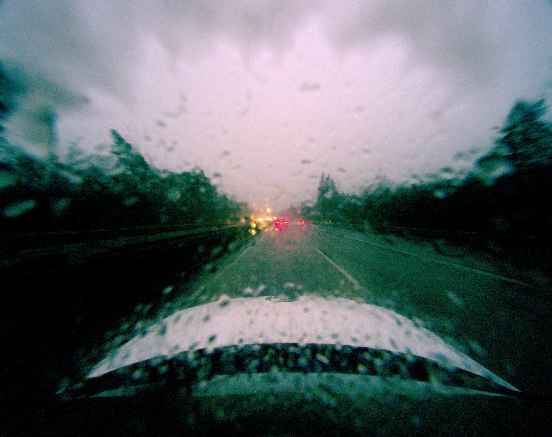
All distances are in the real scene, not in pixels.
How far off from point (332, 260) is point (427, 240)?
9867 millimetres

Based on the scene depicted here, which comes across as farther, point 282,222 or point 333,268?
point 282,222

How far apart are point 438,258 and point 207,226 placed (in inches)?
413

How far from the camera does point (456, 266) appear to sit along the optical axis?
21.1 feet

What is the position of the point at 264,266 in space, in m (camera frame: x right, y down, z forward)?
(-0.50, 1.57, 6.64)

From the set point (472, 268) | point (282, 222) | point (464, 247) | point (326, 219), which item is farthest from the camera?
point (326, 219)

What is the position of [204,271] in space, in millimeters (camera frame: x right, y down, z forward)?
(-2237, 1588, 6119)

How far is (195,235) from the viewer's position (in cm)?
987

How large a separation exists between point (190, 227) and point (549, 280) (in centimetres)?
1083

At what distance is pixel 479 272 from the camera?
5725 millimetres

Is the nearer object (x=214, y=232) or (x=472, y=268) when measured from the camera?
(x=472, y=268)

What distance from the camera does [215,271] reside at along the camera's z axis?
6.07m

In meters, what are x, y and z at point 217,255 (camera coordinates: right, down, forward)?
(-2.64, 1.57, 8.67)

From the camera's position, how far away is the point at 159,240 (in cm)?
763

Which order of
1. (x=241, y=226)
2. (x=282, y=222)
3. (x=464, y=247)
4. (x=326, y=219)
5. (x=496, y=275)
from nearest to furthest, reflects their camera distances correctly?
1. (x=496, y=275)
2. (x=464, y=247)
3. (x=241, y=226)
4. (x=282, y=222)
5. (x=326, y=219)

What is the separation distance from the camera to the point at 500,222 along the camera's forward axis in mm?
20012

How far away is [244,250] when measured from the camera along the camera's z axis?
10058 mm

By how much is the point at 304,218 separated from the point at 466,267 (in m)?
35.3

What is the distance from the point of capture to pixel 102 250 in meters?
4.80

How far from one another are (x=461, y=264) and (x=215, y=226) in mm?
11602

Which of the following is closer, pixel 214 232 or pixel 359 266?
pixel 359 266

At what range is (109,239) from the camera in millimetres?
4740

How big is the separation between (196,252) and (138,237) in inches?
103
